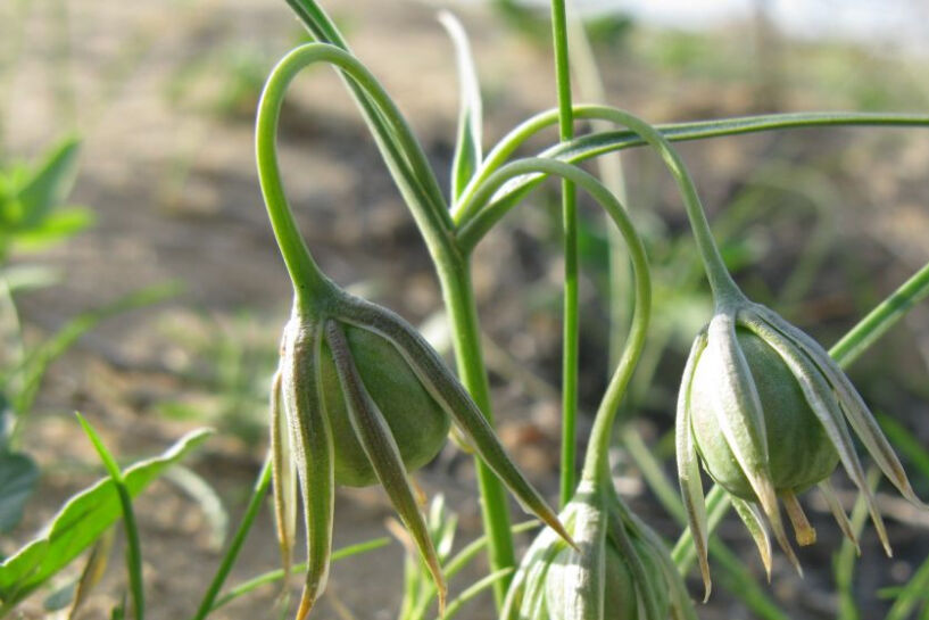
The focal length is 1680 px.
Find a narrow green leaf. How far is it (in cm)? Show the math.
Location: (465, 109)
Edges: (451, 14), (456, 200)
Size in the image = √((456 − 451)² + (200 − 14)²) = 186 px
Physical size ≈ 1.3 cm
Depth = focal length × physical size / size in the image = 1680 × 1.3 / 186 = 11.7 cm
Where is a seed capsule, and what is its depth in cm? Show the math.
Location: (771, 429)
Edges: (716, 304), (855, 543)
Size in the image = √((855 − 716)² + (543 − 304)²) = 276 px
Physical size ≈ 1.7 cm
Depth = focal length × physical size / size in the image = 1680 × 1.7 / 276 = 10.3 cm
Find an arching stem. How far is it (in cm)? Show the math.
Location: (640, 307)
Edges: (563, 164), (608, 478)
Size in the image = √((608 − 563)² + (478 − 164)²) = 317 px
Physical size ≈ 2.0 cm
Depth = focal length × physical size / size in the image = 1680 × 2.0 / 317 = 10.6 cm
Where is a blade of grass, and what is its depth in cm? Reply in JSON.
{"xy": [133, 569], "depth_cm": 11.6}
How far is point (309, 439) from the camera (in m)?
0.098
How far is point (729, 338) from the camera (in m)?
0.101
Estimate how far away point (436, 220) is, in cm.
10.7
